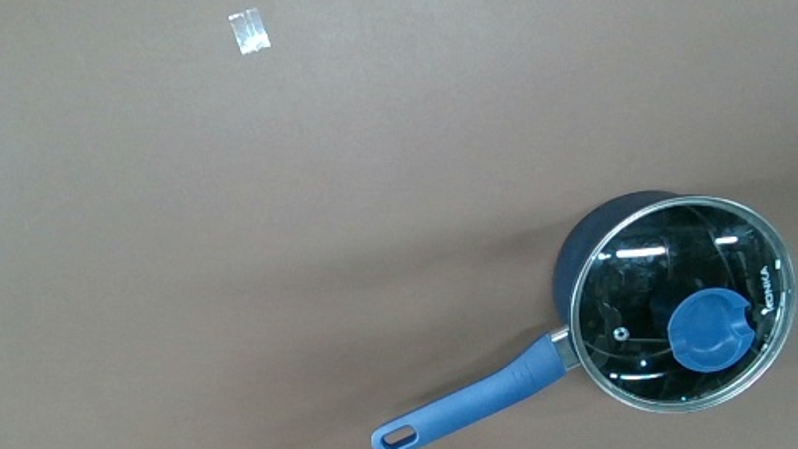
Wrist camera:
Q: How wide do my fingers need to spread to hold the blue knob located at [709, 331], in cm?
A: 5.5 cm wide.
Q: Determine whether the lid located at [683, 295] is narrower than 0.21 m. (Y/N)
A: Y
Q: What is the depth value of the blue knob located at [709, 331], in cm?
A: It's about 42.9 cm away.
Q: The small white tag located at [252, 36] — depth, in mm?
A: Its depth is about 498 mm.
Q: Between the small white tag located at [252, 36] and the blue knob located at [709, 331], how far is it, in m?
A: approx 0.408 m
